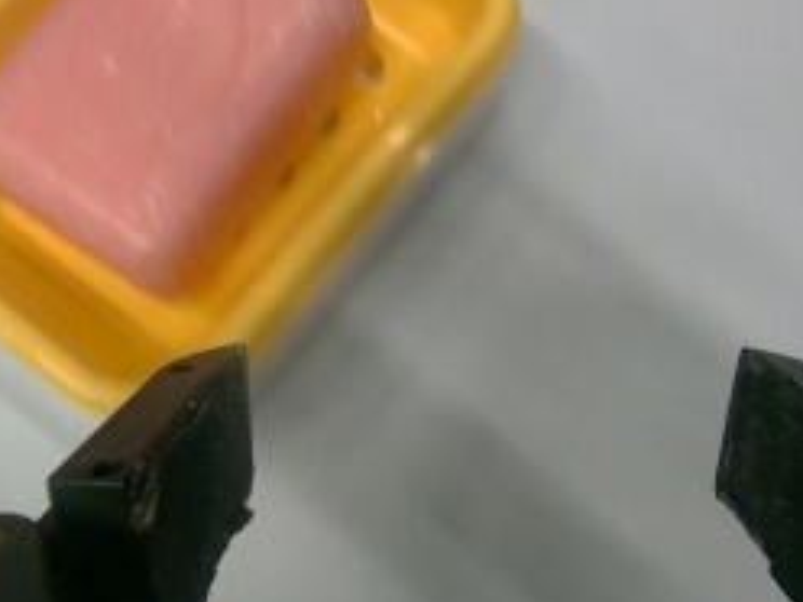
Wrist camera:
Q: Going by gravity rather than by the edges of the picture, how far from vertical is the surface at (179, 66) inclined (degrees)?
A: 89
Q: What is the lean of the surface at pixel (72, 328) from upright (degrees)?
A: 19
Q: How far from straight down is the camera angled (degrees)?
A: 15
